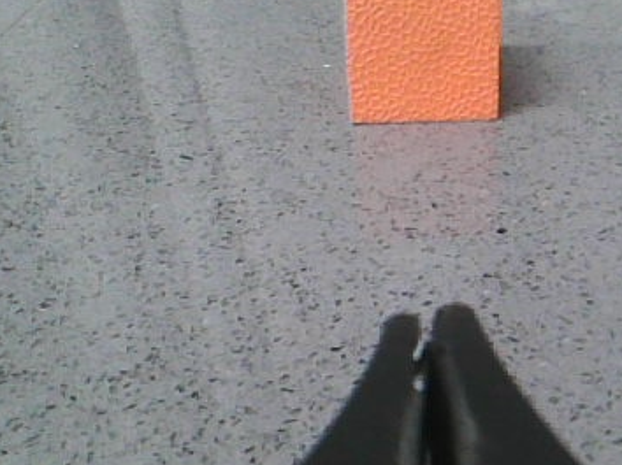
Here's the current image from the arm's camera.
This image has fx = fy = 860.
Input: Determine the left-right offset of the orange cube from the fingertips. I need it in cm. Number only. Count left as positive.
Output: 0.6
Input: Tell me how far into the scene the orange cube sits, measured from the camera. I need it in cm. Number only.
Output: 33.0
